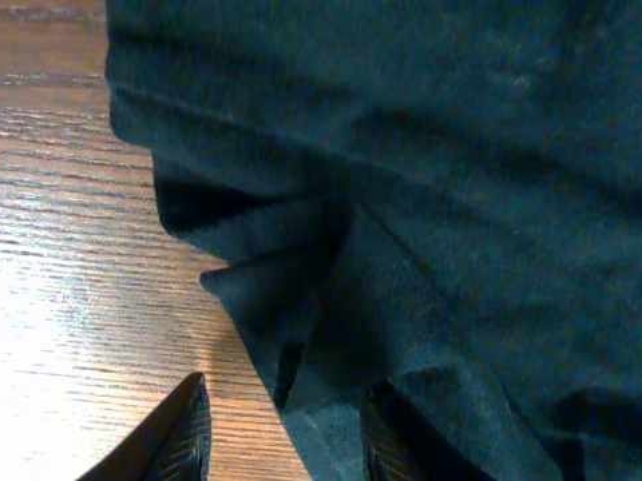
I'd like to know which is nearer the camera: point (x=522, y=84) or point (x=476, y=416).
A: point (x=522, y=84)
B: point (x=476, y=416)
A
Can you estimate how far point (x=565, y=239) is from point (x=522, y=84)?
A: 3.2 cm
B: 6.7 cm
A
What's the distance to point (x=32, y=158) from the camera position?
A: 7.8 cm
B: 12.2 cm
A
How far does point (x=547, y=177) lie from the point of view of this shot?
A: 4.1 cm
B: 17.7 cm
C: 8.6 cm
C
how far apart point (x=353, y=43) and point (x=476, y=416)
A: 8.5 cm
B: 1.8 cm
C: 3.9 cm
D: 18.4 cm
A
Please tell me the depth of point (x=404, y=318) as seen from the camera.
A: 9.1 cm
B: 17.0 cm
A
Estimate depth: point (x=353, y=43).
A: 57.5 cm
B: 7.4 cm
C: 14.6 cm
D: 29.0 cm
B
